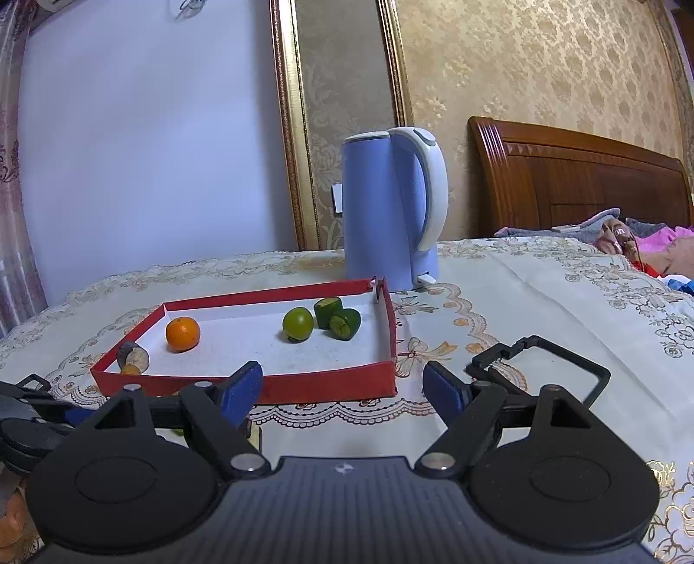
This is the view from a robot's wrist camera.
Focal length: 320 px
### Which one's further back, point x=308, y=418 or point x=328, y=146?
Point x=328, y=146

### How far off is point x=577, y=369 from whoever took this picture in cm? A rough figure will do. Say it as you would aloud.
Twenty-three centimetres

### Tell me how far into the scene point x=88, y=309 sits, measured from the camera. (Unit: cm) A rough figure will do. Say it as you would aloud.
Fifty-six centimetres

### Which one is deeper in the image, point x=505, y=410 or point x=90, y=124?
Point x=90, y=124

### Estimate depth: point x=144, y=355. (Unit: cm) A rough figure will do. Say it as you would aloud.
Thirty-one centimetres

